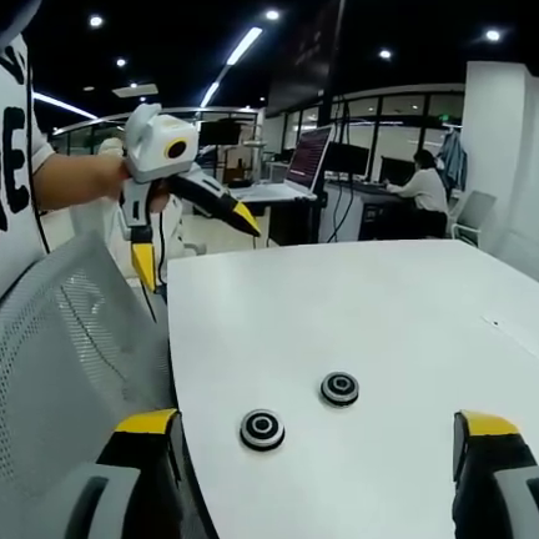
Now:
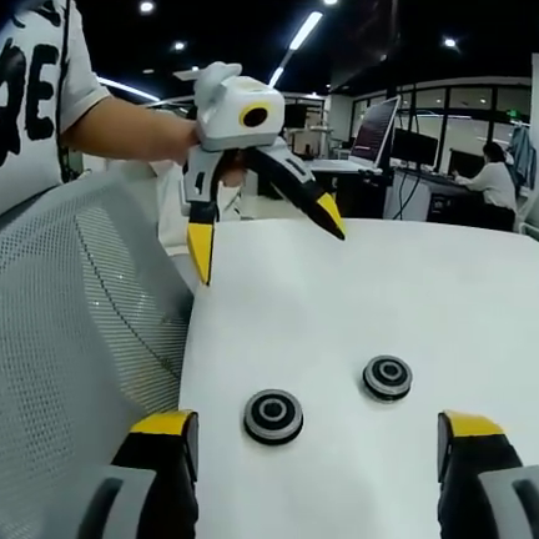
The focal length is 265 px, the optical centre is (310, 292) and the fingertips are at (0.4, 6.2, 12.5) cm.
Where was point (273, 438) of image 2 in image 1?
[265, 445]
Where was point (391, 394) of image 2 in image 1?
[344, 401]
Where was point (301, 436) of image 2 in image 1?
[285, 442]
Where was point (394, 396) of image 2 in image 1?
[347, 402]
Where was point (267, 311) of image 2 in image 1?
[223, 340]
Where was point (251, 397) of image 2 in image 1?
[244, 416]
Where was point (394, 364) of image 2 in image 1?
[344, 378]
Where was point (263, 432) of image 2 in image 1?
[257, 441]
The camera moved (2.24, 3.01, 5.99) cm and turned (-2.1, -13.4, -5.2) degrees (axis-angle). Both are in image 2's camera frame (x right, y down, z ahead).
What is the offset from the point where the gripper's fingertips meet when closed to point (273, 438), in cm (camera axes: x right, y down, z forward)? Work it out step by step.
Match in image 1: (265, 445)
Lens distortion: too large to triangulate
Depth ≈ 15.8 cm
Right of the camera ≈ -2.5 cm
Down from the camera ≈ 9.8 cm
From the fingertips = (right, down, depth) − fingertips = (-2.5, 9.8, 15.8) − (0.4, 6.2, 12.5) = (-2.9, 3.6, 3.3) cm
Would the fingertips close on that exact spot? no
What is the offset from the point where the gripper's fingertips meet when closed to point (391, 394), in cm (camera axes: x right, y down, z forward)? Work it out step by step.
Match in image 1: (344, 401)
Lens distortion: too large to triangulate
Depth ≈ 19.5 cm
Right of the camera ≈ 6.5 cm
Down from the camera ≈ 8.2 cm
From the fingertips = (right, down, depth) − fingertips = (6.5, 8.2, 19.5) − (0.4, 6.2, 12.5) = (6.1, 2.0, 7.0) cm
Would the fingertips close on that exact spot? no
